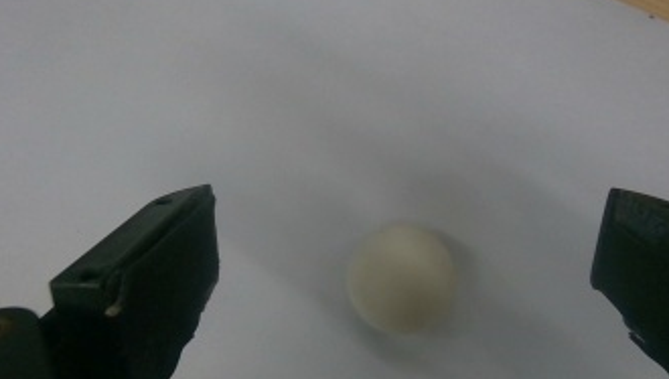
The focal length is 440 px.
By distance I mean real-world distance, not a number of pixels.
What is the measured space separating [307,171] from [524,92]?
11.2 cm

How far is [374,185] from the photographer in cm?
19.8

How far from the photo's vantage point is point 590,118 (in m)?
0.203

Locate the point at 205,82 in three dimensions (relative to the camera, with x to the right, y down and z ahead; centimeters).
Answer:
(-6.3, -5.3, 22.0)

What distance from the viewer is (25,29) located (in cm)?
23.7

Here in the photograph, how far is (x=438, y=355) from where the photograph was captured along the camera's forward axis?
0.173m

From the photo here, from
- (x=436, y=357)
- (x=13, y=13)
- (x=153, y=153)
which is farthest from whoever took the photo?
(x=13, y=13)

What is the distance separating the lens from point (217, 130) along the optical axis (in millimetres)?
211

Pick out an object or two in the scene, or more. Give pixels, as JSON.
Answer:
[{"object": "small cream ball", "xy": [402, 278]}]

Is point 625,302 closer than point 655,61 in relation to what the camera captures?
Yes

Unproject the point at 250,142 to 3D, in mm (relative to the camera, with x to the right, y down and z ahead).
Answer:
(-39, -22, 208)

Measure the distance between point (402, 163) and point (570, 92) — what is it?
92 millimetres

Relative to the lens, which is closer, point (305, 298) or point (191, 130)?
point (305, 298)

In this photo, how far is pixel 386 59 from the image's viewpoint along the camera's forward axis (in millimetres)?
219

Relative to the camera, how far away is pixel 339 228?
0.631ft

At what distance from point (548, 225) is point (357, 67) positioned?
0.116 metres

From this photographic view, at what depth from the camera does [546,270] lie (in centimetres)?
18.1

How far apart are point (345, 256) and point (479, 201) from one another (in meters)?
0.064
